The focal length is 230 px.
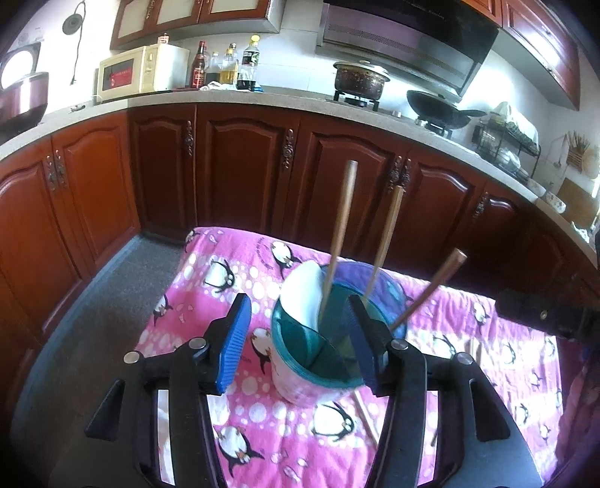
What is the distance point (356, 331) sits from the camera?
9.4cm

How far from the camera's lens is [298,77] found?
1.040 meters

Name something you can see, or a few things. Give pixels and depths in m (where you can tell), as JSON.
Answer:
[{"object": "teal inner cup", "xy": [300, 360]}, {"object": "microwave", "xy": [131, 73]}, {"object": "white spoon", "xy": [306, 297], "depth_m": 0.215}, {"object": "grey floor", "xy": [94, 319]}, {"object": "pink penguin cloth", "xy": [210, 278], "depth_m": 0.320}]

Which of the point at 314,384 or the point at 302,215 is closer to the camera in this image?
the point at 314,384

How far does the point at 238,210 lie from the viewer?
0.949 metres

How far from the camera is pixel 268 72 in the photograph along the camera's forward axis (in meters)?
1.032

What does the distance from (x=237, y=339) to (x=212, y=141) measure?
0.867 meters

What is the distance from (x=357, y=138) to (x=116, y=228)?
3.744ft

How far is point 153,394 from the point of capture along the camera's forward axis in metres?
0.056

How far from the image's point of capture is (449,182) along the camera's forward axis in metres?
0.739

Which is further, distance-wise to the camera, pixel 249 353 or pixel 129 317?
pixel 129 317

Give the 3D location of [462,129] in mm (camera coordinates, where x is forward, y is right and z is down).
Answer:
(1029, 1036, -726)

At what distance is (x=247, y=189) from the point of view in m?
0.888

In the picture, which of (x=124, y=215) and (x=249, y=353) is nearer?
(x=249, y=353)

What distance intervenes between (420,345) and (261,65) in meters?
1.428

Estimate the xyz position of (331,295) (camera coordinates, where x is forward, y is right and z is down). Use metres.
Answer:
(0.233, 0.035, 0.051)

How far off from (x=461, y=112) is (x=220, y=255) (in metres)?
1.003

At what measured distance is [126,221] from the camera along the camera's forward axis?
944 mm
